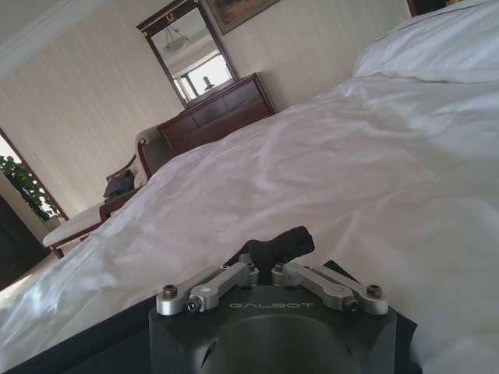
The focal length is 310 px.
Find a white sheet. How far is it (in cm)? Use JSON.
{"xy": [385, 165], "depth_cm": 43.0}
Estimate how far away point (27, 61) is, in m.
3.496
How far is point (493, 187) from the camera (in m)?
0.267
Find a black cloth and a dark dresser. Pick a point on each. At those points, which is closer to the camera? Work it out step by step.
Black cloth: at (120, 185), depth ~ 332.8 cm
Dark dresser: at (242, 103), depth ~ 295.3 cm
Depths: 295.3 < 332.8
Closer to the camera: dark dresser
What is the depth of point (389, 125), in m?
0.564
